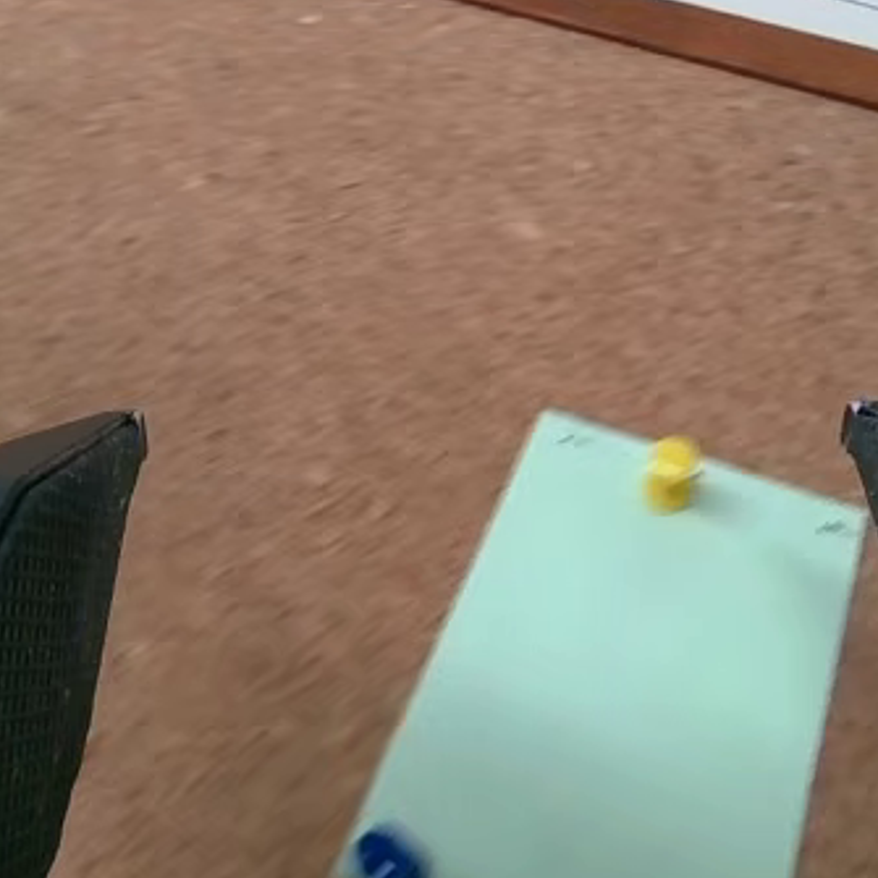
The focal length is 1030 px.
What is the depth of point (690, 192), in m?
0.20
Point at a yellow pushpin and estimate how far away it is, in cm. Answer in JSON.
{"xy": [677, 459], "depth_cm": 15.1}
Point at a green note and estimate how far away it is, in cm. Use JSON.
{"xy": [596, 769], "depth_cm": 13.1}
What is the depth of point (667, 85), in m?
0.22
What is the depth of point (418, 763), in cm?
13.3
